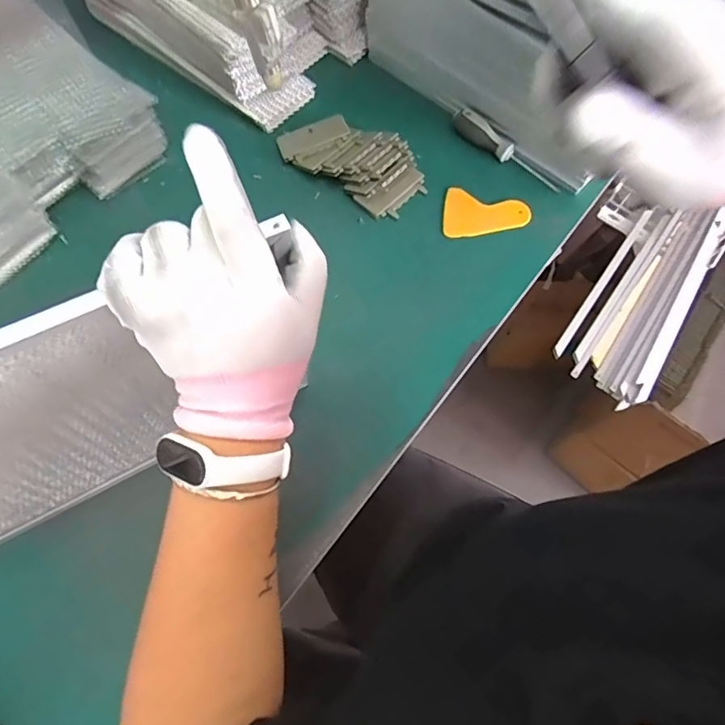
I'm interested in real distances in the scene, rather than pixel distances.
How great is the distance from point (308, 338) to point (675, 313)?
2.194ft

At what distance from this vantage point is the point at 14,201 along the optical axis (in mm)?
531

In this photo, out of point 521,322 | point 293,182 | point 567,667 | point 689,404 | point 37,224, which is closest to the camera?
point 567,667

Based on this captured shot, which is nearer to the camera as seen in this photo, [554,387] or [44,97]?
[44,97]

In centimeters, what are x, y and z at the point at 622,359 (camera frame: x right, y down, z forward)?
(35.5, -0.4, 72.1)

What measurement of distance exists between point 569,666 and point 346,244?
49.8 cm

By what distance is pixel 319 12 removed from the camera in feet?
2.195

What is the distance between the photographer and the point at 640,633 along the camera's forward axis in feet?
0.768

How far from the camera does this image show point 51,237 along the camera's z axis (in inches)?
22.36

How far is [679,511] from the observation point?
0.273 meters

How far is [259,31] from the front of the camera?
9.53 inches

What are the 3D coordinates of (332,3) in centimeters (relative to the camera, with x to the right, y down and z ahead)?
(-3.7, -44.3, 65.2)

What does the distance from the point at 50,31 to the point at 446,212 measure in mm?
493

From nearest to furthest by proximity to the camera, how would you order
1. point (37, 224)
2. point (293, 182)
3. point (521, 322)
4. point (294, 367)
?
point (294, 367) < point (37, 224) < point (293, 182) < point (521, 322)

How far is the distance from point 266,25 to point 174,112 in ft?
1.636

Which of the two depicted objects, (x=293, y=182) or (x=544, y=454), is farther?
(x=544, y=454)

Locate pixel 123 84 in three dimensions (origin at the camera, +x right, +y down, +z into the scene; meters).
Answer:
(-0.259, -0.301, 0.573)

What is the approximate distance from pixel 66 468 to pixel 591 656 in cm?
42.1

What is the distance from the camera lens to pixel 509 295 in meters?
0.622

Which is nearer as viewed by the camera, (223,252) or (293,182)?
(223,252)

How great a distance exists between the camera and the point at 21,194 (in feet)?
1.751

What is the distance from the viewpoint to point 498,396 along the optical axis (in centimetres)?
126.0

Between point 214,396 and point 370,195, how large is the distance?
0.388m
